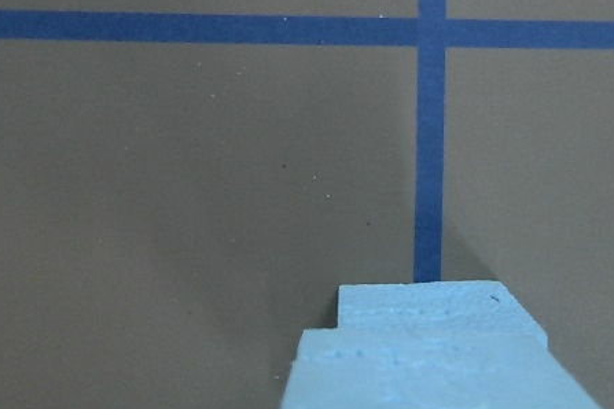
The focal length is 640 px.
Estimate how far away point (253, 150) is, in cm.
22.5
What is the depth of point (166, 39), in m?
0.221
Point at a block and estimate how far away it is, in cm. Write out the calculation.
Position in the image: (452, 304)
Edge pixels: (340, 297), (529, 315)
Size in pixels = √((529 − 340)² + (315 − 297)²) = 190 px
True size ≈ 6.2 cm
Distance from the camera = focal length × true size / size in pixels = 640 × 6.2 / 190 = 20.9 cm
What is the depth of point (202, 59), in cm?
22.2
